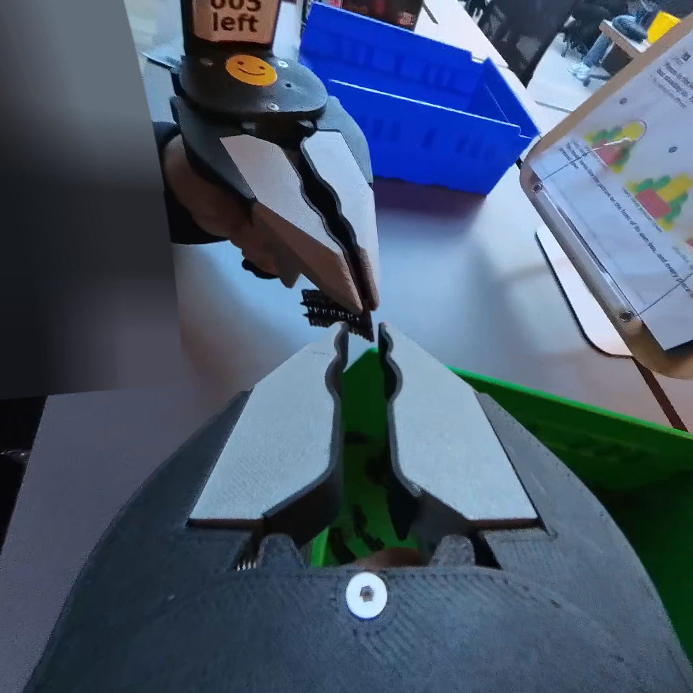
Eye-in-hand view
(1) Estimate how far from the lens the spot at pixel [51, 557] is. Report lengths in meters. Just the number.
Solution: 0.203
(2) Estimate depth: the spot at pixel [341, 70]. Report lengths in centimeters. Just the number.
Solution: 53.9
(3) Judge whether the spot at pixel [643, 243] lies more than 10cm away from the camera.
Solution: Yes
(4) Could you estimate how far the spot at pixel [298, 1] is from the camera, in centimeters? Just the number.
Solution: 57.4
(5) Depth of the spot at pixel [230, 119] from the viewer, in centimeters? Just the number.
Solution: 17.2
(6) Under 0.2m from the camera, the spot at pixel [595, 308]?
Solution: No
